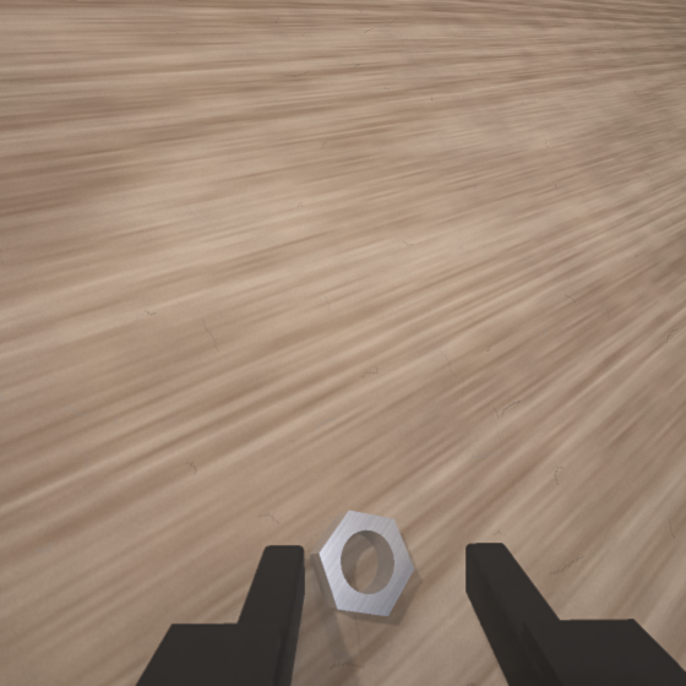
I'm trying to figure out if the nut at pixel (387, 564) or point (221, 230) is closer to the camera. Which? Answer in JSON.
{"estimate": "nut at pixel (387, 564)"}
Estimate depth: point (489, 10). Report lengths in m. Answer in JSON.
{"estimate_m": 0.376}
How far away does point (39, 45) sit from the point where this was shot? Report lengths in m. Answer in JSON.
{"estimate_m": 0.197}
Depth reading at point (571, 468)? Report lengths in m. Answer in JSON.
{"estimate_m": 0.175}
